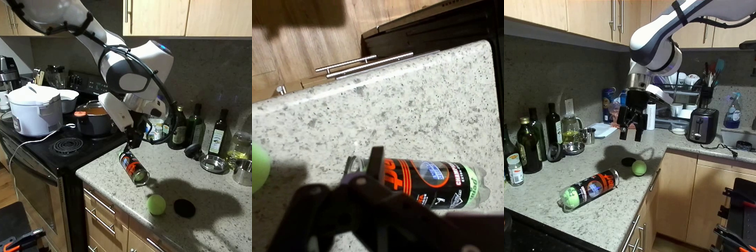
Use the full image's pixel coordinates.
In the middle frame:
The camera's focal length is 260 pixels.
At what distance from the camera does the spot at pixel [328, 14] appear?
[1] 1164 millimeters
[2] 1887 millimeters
[1] 1164 millimeters
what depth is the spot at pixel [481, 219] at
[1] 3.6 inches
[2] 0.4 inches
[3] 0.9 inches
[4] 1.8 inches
[1] 3.6 inches
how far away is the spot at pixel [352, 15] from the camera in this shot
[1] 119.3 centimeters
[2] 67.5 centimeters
[1] 119.3 centimeters
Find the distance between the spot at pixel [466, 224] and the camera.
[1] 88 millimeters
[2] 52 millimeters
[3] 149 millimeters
[1] 88 millimeters
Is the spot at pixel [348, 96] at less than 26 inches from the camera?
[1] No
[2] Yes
[2] Yes
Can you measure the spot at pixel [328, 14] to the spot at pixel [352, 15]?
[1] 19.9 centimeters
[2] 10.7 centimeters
[2] 10.7 centimeters
